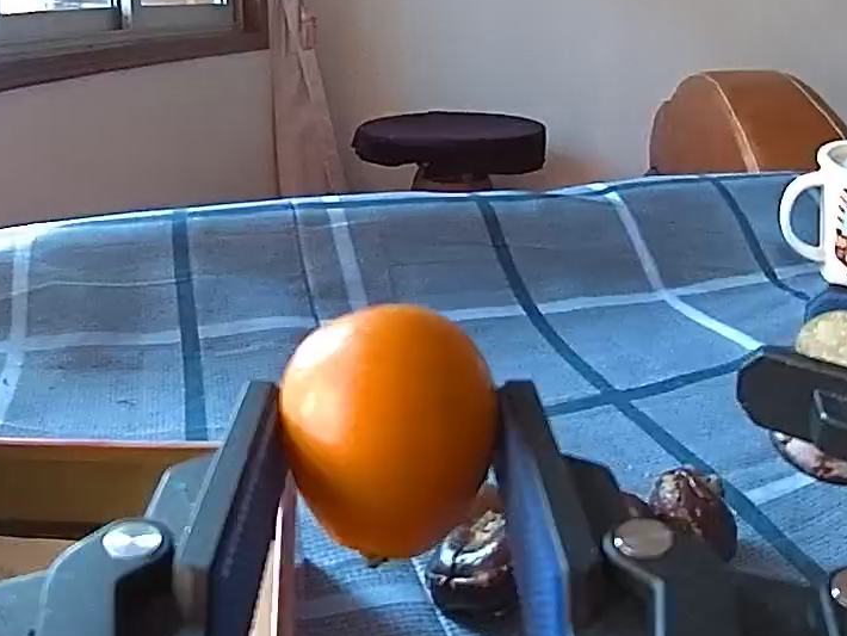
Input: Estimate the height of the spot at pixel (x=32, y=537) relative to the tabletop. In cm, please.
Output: roughly 0.0 cm
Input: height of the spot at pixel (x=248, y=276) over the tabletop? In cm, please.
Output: roughly 2.8 cm
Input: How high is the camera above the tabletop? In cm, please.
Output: roughly 18.6 cm
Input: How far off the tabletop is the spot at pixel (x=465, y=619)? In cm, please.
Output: roughly 0.0 cm
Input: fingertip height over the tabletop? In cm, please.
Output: roughly 11.6 cm
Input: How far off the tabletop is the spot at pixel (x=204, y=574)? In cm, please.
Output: roughly 12.8 cm
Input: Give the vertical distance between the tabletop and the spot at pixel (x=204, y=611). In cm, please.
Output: roughly 12.5 cm
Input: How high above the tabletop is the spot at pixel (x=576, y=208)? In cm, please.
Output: roughly 4.7 cm
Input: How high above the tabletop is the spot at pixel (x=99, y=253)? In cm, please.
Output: roughly 4.1 cm
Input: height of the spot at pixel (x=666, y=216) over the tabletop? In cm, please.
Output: roughly 4.1 cm
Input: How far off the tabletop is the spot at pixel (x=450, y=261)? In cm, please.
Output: roughly 2.6 cm
